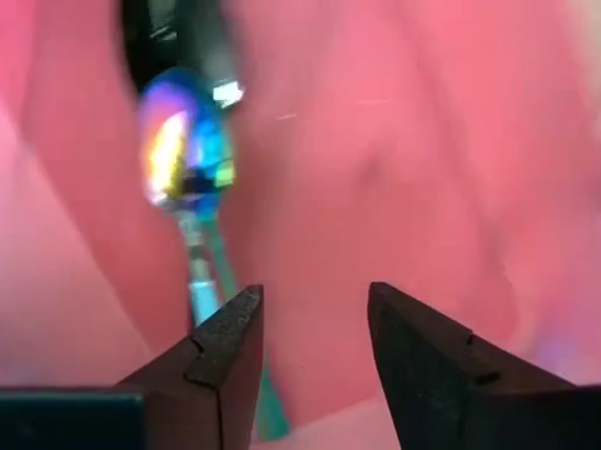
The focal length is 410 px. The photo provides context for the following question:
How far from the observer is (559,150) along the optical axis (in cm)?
17.4

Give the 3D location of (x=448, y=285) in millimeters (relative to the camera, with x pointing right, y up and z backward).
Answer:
(67, -28, -186)

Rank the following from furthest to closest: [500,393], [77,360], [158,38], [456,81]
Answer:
[77,360] > [456,81] > [158,38] > [500,393]

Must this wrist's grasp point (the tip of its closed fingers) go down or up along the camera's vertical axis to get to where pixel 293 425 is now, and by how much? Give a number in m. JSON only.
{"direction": "down", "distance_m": 0.080}

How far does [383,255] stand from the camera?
0.181 metres

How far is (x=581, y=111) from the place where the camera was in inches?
6.71

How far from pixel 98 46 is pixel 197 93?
48 millimetres

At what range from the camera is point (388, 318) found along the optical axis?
91 millimetres

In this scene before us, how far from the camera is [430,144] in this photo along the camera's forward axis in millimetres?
170

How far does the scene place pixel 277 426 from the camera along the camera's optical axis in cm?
20.1

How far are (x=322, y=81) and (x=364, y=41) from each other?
2.2 cm

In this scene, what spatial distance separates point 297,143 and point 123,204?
3.09 inches

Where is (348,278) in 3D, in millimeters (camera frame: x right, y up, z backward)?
(21, -24, -183)

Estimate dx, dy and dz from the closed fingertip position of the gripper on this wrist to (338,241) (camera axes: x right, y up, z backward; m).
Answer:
(0.012, 0.013, -0.069)

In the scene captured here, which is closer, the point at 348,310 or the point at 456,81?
the point at 456,81

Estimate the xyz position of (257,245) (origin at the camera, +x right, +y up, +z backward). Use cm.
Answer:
(-1.9, -0.9, -17.7)

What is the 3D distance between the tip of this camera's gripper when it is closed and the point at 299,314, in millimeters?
79

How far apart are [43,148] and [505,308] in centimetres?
21.5

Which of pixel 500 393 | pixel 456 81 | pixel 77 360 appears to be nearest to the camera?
pixel 500 393

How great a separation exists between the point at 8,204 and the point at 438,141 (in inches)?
7.25

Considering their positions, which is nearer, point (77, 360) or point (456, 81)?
point (456, 81)

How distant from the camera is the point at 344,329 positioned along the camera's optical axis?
0.189 m

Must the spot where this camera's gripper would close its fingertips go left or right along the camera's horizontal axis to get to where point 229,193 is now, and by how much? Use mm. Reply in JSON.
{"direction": "left", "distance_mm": 35}

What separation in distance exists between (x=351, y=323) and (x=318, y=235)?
0.148ft

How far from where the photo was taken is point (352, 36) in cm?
15.9

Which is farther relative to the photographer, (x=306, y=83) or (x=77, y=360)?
(x=77, y=360)

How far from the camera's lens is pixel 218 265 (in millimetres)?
176
